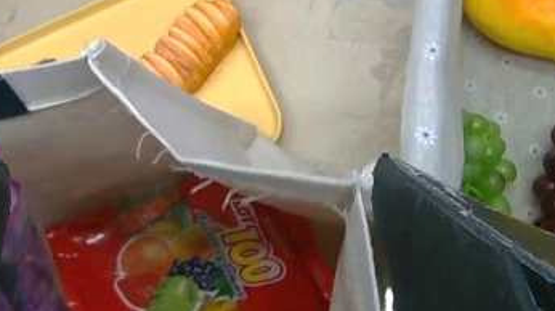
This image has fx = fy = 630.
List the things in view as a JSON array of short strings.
["open pale fabric bag", "red packet with fruit pictures", "purple item", "yellow tray", "bread-like item", "white patterned cloth", "green grapes", "dark grapes", "yellow-orange fruit", "gray surface", "dark gripper parts"]
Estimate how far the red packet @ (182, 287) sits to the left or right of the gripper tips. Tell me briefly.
Best guess: 0.6 centimetres to the left.
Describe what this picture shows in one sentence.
An open, pale fabric bag with frayed edges holds a red packet with fruit pictures on it, beside a yellow tray with a bread-like item and a white patterned cloth with fruit, while dark gripper parts show at the edges.
